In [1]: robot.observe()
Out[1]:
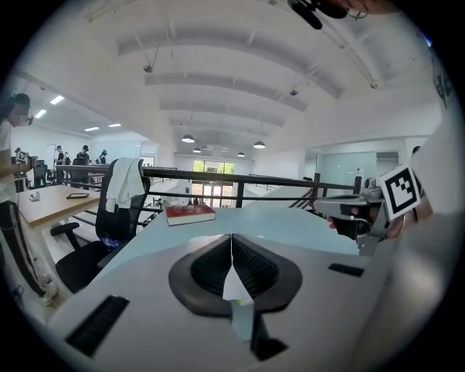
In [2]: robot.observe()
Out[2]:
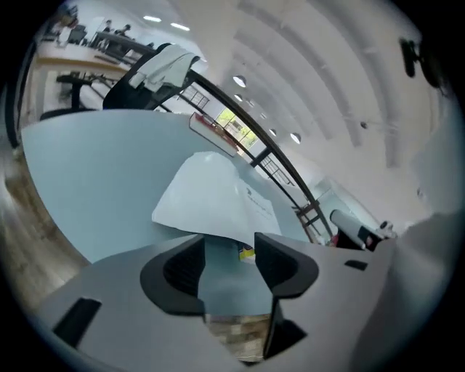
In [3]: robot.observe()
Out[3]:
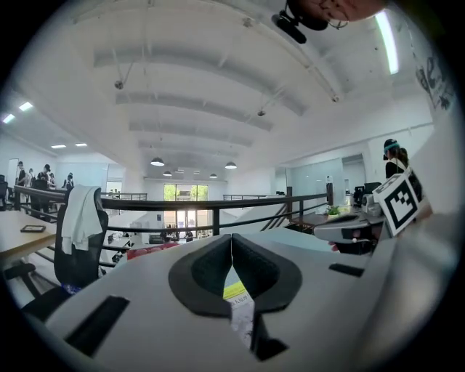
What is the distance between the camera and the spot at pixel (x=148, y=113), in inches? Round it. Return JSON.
{"estimate_in": 108}
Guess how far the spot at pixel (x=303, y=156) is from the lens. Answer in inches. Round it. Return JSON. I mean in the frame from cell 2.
{"estimate_in": 179}
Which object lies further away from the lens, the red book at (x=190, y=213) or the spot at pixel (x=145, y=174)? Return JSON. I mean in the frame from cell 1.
{"estimate": "spot at pixel (x=145, y=174)"}
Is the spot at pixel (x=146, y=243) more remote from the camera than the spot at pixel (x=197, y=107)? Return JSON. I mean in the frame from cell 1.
{"estimate": false}
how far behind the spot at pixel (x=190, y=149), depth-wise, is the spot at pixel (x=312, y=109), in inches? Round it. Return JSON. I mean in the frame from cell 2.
{"estimate_in": 113}
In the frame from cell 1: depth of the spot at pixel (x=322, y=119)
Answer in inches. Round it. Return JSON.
{"estimate_in": 107}
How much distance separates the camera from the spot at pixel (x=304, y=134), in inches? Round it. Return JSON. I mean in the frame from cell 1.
{"estimate_in": 140}
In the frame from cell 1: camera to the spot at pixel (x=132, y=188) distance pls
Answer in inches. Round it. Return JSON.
{"estimate_in": 24}
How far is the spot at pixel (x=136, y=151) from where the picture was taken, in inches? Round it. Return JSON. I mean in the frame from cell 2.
{"estimate_in": 6}
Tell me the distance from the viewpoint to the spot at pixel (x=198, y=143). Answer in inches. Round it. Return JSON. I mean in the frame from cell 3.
{"estimate_in": 191}
